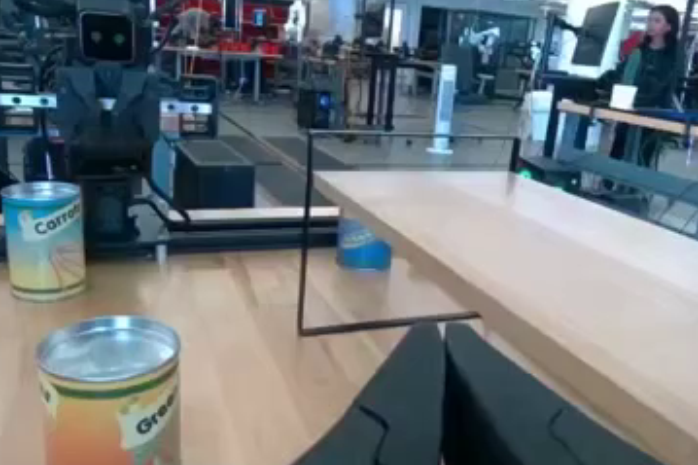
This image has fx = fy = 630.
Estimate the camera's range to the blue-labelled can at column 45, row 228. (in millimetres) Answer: around 567 millimeters
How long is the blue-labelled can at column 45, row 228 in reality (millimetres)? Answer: around 110 millimeters
